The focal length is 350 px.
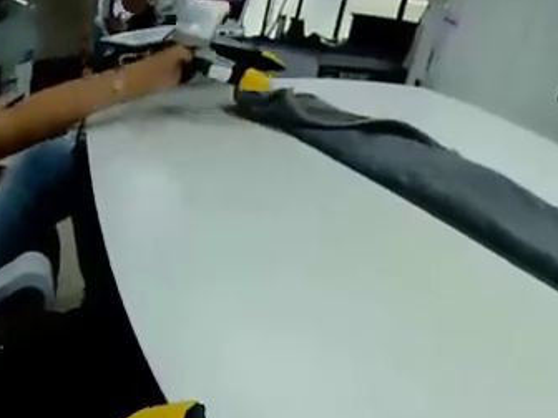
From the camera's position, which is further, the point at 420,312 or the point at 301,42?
the point at 301,42

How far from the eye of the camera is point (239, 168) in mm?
373

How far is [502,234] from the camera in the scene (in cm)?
26.5

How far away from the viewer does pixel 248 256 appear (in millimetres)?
243

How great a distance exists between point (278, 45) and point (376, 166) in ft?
8.584

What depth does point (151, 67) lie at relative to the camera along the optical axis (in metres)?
0.500

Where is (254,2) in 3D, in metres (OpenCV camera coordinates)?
(-0.764, -3.905, 5.926)

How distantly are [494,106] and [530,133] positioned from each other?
1881 millimetres

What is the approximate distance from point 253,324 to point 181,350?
0.143 ft

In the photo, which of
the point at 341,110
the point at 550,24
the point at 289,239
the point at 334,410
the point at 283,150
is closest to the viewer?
the point at 334,410

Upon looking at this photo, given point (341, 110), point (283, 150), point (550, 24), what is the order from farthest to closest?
point (550, 24) → point (341, 110) → point (283, 150)

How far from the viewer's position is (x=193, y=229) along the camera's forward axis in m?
0.268

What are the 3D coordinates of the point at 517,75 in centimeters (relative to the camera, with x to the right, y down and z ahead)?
(175.1, -113.8, 215.6)

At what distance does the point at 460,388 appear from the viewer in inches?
5.75

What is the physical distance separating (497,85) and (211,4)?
2.668m

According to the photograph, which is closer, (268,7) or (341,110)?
(341,110)

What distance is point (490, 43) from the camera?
224.0 cm

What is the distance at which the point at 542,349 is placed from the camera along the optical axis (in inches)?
6.48

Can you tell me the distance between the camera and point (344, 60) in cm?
244.8

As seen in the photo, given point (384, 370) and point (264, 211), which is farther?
point (264, 211)

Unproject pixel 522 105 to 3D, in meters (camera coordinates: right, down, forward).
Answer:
(1.814, -0.895, 2.191)

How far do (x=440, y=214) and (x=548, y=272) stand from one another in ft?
0.384

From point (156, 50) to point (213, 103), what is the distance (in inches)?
6.32
